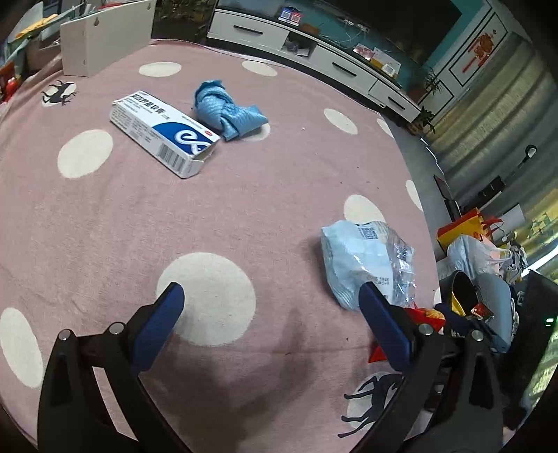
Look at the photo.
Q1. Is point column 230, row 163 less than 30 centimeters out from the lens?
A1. Yes.

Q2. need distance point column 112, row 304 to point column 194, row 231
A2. 8.6 centimeters.

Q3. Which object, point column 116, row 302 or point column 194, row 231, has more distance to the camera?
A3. Point column 194, row 231.

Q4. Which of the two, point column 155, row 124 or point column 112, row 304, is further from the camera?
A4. Point column 155, row 124.

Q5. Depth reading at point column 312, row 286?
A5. 17.3 centimeters.

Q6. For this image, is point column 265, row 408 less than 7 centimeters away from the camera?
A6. No.

